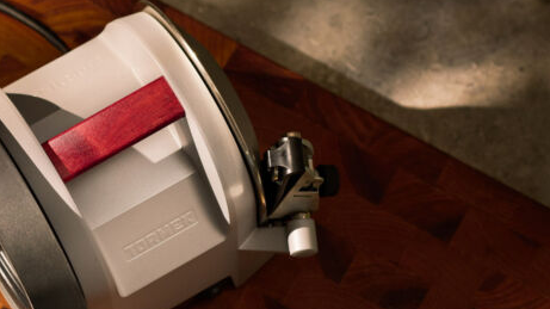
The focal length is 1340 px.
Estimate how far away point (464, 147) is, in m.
1.098
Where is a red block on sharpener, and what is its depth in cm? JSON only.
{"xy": [113, 129], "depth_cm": 87.3}
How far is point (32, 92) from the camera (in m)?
0.896
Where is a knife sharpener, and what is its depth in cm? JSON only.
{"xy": [119, 186], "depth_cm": 88.1}
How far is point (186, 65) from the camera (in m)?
0.887
